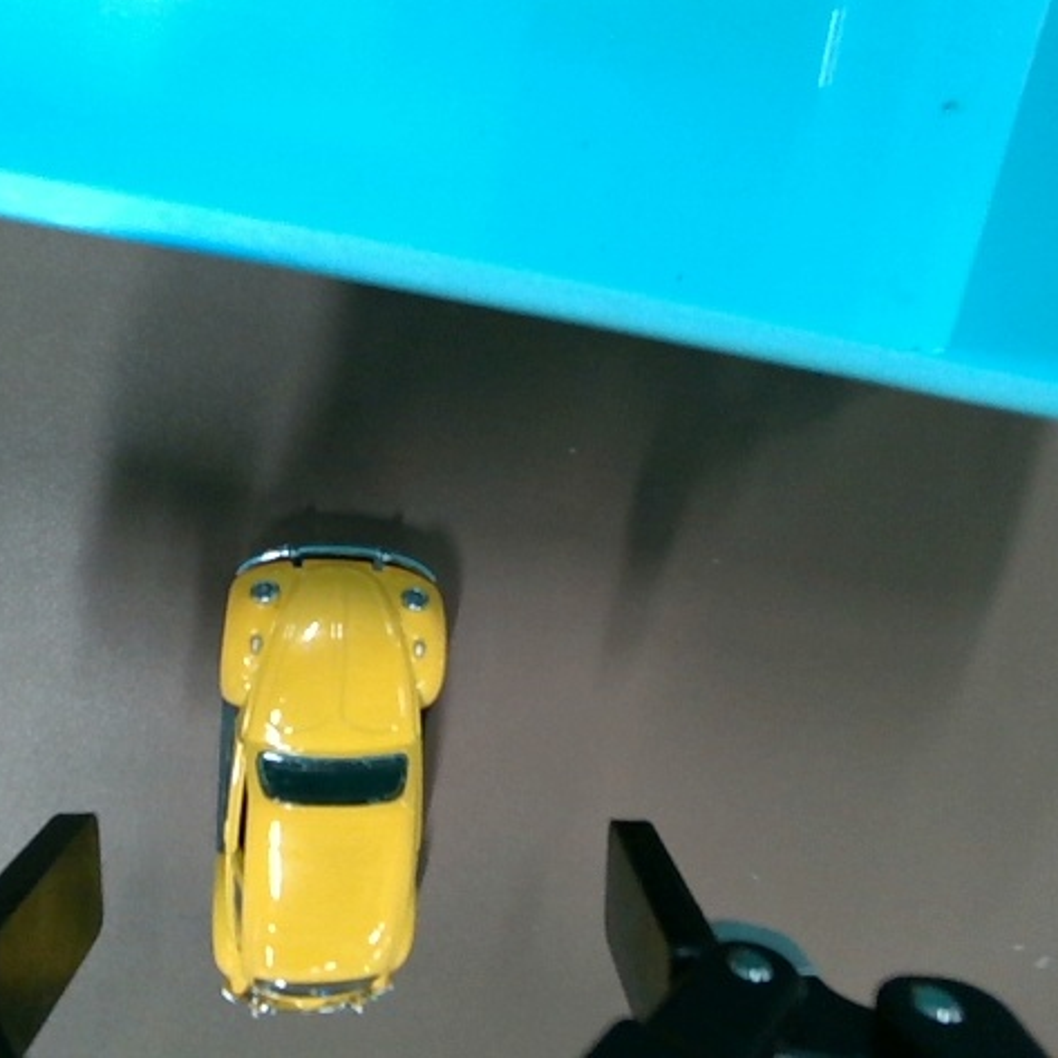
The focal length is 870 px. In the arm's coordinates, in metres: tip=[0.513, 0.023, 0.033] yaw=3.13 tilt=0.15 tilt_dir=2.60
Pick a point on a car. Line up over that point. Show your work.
Car: pixel (327, 768)
Spot straight below the gripper: (356, 796)
Gap right in the image ≈ -0.006 m
Gap up in the image ≈ 0.006 m
Image right, in the arm's axes = (cos(yaw), sin(yaw)) = (cos(3.13), sin(3.13)) = (-1.000, 0.012)
Image up, in the arm's axes = (-sin(yaw), cos(yaw)) = (-0.012, -1.000)
Move = gap right × image right + gap up × image up = -0.006 × (-1.000, 0.012) + 0.006 × (-0.012, -1.000) = (0.006, -0.006) m
Target = tip + move = (0.513, 0.023) + (0.006, -0.006) = (0.519, 0.017) m
Length of the move = √(0.006² + (-0.006)²) = 0.008 m
Already lined up (within 0.02 m)? 0.008 < 0.02, so yes
